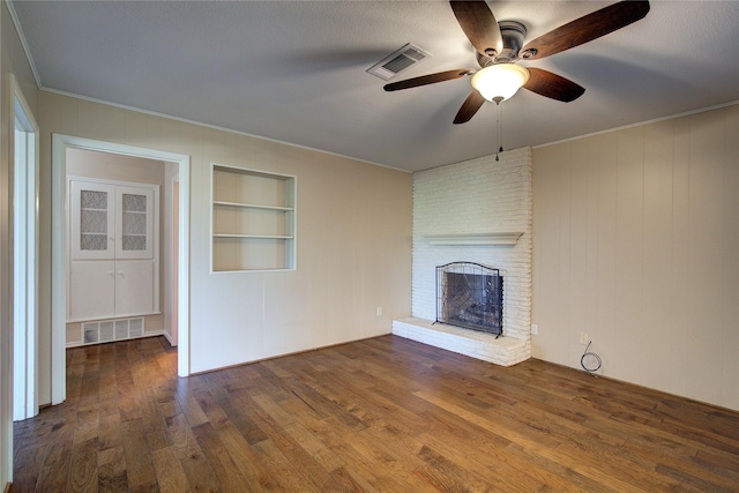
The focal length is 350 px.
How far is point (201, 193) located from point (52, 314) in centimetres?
150

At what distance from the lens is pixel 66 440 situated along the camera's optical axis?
2.26m

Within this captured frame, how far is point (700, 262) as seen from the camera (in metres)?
2.92

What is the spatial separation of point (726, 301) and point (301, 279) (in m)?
3.85

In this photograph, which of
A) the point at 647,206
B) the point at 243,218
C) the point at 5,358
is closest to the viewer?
the point at 5,358

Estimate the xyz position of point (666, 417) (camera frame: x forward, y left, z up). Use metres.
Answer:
(2.63, -2.21, -1.27)

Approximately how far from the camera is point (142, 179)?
4863 millimetres

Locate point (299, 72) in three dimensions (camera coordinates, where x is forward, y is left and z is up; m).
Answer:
(2.38, 0.47, 1.17)

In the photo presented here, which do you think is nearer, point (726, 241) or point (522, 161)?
point (726, 241)

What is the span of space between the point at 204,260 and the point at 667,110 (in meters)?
4.28

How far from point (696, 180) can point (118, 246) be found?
20.7 feet

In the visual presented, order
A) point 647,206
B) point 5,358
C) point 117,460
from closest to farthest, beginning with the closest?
point 5,358
point 117,460
point 647,206

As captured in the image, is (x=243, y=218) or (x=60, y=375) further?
(x=243, y=218)

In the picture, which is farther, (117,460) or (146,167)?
(146,167)

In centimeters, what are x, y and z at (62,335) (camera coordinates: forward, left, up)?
(279, 241, -70)

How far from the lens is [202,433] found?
2.36 metres

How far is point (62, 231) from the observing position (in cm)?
279

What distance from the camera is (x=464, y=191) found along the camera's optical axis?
15.2 ft

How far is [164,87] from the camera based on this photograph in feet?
8.63

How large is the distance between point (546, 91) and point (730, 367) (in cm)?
266

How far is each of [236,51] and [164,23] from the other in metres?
0.38

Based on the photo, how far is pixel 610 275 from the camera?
3.41 m

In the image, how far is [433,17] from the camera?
1812mm
